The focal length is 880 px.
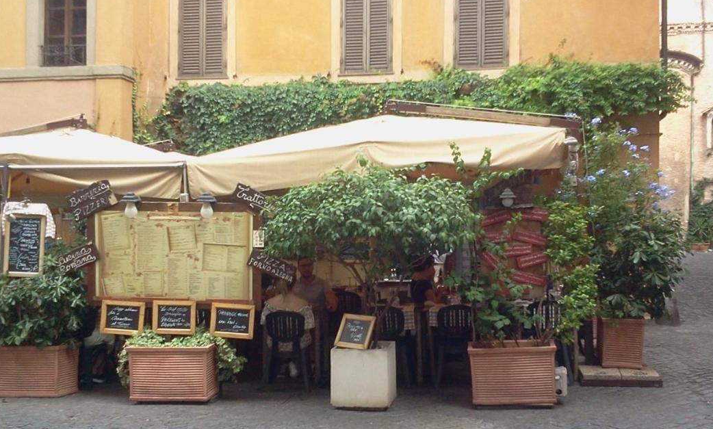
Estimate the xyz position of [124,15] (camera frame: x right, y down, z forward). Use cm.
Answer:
(-336, -289, 1293)

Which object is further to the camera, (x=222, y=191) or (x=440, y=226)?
(x=222, y=191)

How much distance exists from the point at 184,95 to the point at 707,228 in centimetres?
2274

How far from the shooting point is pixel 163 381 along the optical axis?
783 centimetres

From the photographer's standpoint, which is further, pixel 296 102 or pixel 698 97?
pixel 698 97

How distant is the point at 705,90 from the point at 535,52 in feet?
69.9

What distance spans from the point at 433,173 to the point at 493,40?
216 inches

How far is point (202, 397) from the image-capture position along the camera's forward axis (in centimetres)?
778

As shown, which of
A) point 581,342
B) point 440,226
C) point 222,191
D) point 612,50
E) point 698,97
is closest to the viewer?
point 440,226

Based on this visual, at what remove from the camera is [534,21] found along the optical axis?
12996 millimetres

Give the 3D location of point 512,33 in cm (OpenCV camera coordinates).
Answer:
(232, -267, 1305)

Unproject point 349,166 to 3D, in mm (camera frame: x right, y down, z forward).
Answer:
(-56, -416, 7691)

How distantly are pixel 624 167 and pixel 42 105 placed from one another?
851 cm

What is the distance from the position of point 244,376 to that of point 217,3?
694cm

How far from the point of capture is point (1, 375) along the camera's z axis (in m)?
8.21

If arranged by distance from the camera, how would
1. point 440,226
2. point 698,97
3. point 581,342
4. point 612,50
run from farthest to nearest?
point 698,97 > point 612,50 > point 581,342 > point 440,226

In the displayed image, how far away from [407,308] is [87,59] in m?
7.06

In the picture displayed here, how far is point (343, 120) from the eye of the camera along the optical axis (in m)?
13.1

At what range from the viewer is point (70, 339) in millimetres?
8222

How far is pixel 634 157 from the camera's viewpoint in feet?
30.7

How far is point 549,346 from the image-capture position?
24.3 feet

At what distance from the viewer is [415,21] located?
13.4m

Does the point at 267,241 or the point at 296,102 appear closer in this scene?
the point at 267,241
